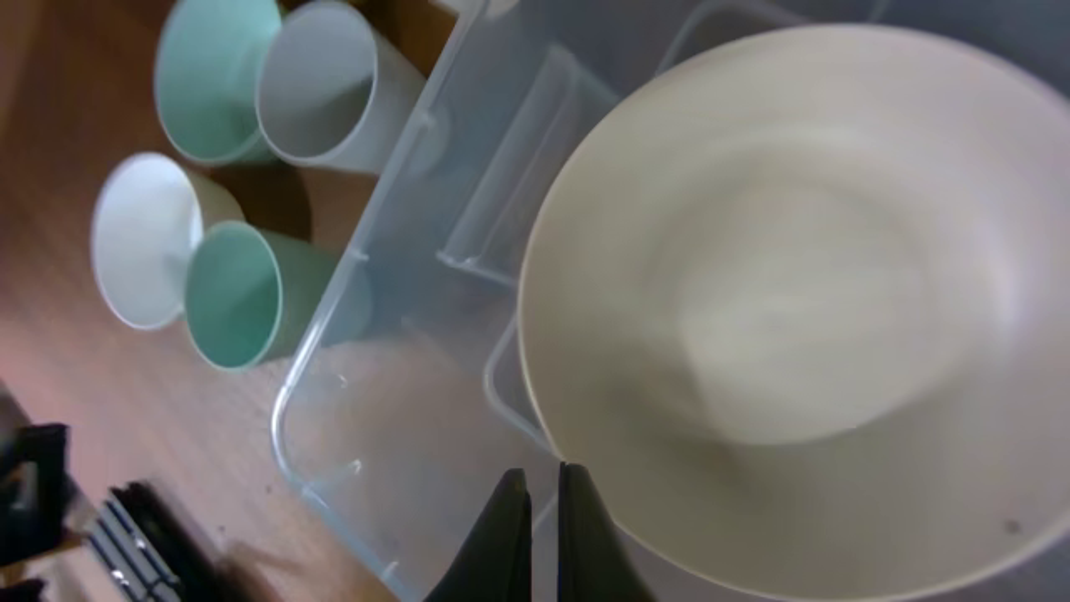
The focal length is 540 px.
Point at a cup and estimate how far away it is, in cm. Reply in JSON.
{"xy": [340, 86], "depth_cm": 30.1}
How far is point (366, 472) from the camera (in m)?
0.346
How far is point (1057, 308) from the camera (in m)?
0.176
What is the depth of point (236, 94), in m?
0.389
